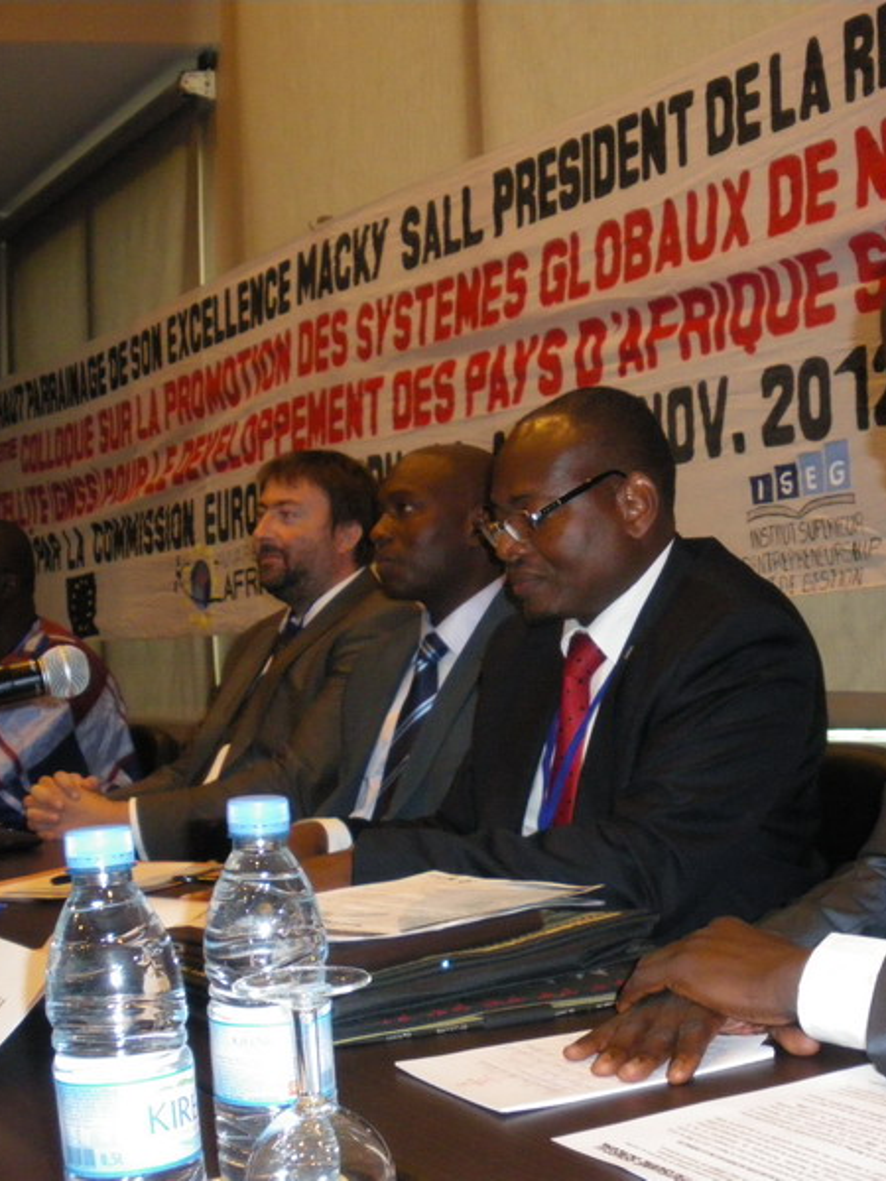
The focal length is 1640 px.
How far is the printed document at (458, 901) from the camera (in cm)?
137.1
